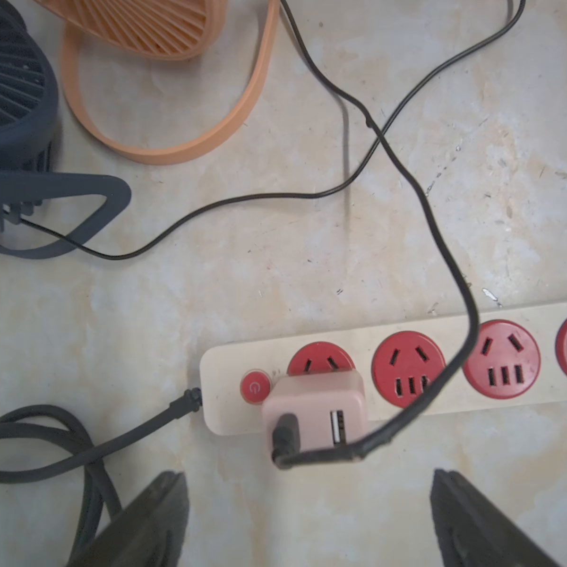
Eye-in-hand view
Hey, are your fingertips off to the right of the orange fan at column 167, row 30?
Yes.
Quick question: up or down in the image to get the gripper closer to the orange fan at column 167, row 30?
up
